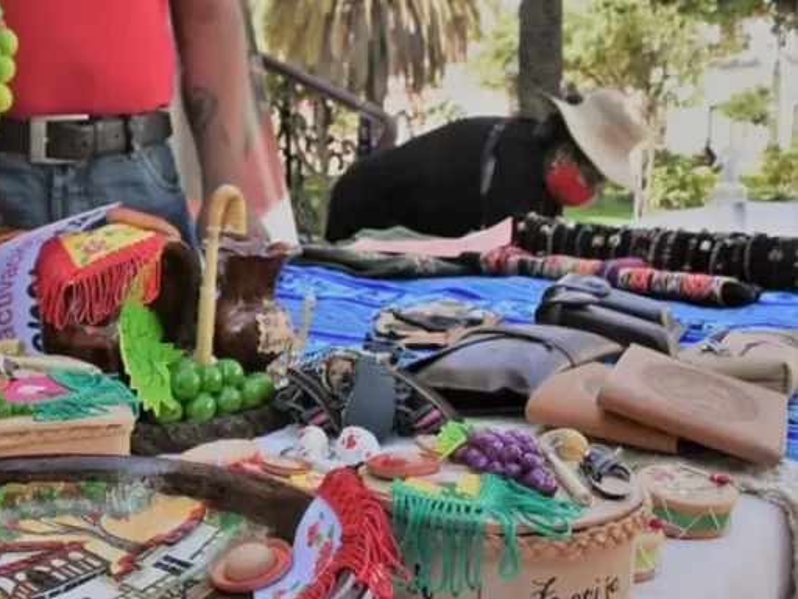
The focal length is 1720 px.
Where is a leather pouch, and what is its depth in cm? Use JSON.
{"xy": [507, 364], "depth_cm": 158.1}
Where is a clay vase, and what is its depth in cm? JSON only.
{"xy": [251, 303], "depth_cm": 157.1}
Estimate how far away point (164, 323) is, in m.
1.564
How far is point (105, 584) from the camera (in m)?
1.141
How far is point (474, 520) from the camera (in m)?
1.088
